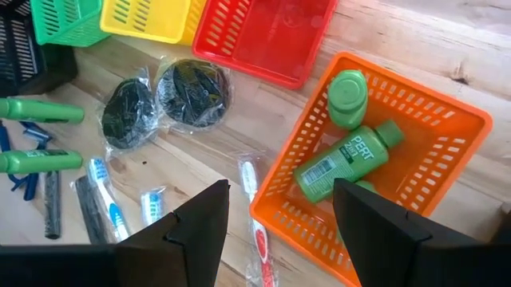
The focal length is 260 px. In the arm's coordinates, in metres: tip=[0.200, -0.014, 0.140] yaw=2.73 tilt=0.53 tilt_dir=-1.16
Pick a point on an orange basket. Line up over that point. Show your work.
Orange basket: at (445, 127)
Spot straight below the gripper: (330, 164)
Gap right in the image ~ 0.087 m
Gap up in the image ~ 0.031 m
Image right, in the arm's axes = (cos(yaw), sin(yaw)) = (cos(2.73), sin(2.73)) = (-0.916, 0.400)
Image up, in the arm's axes = (-sin(yaw), cos(yaw)) = (-0.400, -0.916)
Move = gap right * image right + gap up * image up = 0.087 * (-0.916, 0.400) + 0.031 * (-0.400, -0.916) = (-0.092, 0.006) m
New position = tip + move = (0.200, -0.014) + (-0.092, 0.006) = (0.108, -0.008) m
Length of the move = sqrt((-0.092)**2 + 0.006**2) = 0.092 m
Lined up to begin with (within 0.02 m)? 0.092 >= 0.02, so no
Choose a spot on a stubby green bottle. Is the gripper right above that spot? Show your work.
Stubby green bottle: at (20, 162)
Spot straight below the gripper: (330, 164)
Gap right in the image ~ -0.348 m
Gap up in the image ~ -0.005 m
Image right, in the arm's axes = (cos(yaw), sin(yaw)) = (cos(2.73), sin(2.73)) = (-0.916, 0.400)
Image up, in the arm's axes = (-sin(yaw), cos(yaw)) = (-0.400, -0.916)
Move = gap right * image right + gap up * image up = -0.348 * (-0.916, 0.400) + (-0.005) * (-0.400, -0.916) = (0.321, -0.135) m
New position = tip + move = (0.200, -0.014) + (0.321, -0.135) = (0.521, -0.149) m
Length of the move = sqrt(0.321**2 + (-0.135)**2) = 0.348 m
Lined up (within 0.02 m)? 0.348 >= 0.02, so no
